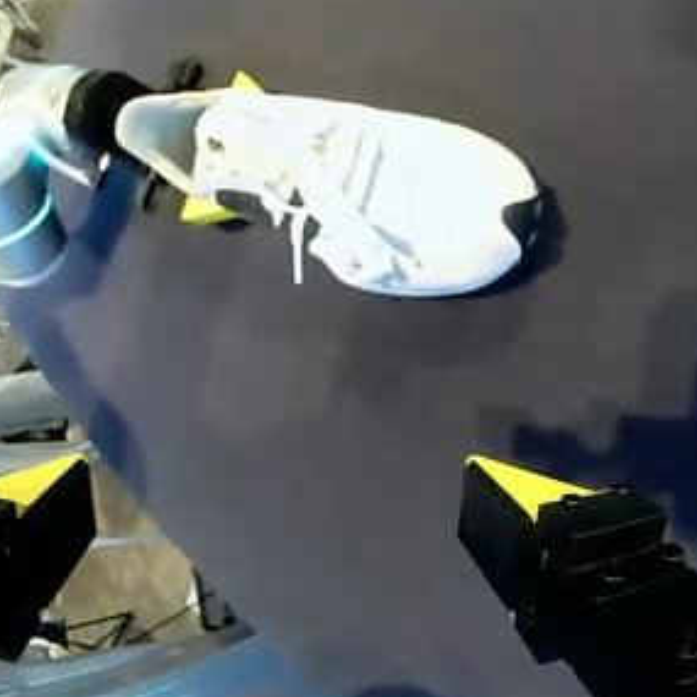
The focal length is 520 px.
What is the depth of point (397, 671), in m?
0.275
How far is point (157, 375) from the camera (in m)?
0.495
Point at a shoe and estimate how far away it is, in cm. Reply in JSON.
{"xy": [421, 209], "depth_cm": 24.9}
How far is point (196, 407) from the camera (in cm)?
44.7
